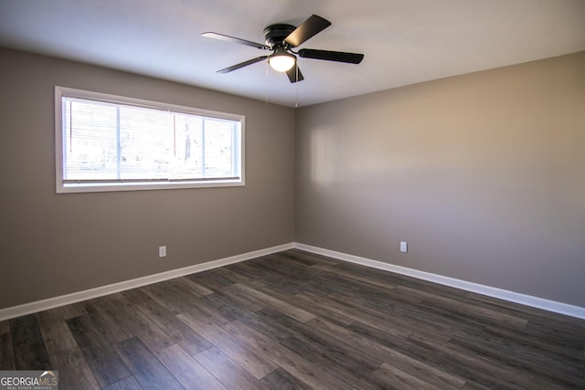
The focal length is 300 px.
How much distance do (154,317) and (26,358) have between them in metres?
0.87

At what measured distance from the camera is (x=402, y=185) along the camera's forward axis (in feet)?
12.8

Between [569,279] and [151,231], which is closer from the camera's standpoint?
[569,279]

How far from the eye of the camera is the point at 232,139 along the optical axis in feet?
14.5

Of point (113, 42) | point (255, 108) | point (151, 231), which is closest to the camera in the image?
point (113, 42)

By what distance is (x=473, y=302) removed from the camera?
3.09m

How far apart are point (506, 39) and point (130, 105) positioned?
12.0 feet

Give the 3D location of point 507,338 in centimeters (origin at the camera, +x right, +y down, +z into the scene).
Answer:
(175, 116, 244)

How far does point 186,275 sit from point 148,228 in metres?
0.77

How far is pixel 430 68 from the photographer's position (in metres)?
3.12

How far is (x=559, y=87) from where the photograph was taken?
2797 millimetres

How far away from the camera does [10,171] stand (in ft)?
8.78

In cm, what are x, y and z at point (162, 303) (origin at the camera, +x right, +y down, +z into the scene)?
(-131, 109, 301)

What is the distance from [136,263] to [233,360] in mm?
1922

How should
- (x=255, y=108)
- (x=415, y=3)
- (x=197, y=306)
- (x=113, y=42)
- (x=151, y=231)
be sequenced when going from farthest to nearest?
1. (x=255, y=108)
2. (x=151, y=231)
3. (x=197, y=306)
4. (x=113, y=42)
5. (x=415, y=3)

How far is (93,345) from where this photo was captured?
7.50ft

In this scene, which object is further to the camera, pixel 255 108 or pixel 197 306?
pixel 255 108

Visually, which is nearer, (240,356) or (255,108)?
(240,356)

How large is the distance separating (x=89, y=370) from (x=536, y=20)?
12.9ft

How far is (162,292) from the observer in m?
3.28

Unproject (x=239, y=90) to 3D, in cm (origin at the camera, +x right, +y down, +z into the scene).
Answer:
(-72, -140, 404)

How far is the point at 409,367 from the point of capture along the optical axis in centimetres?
206

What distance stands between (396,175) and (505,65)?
5.28ft
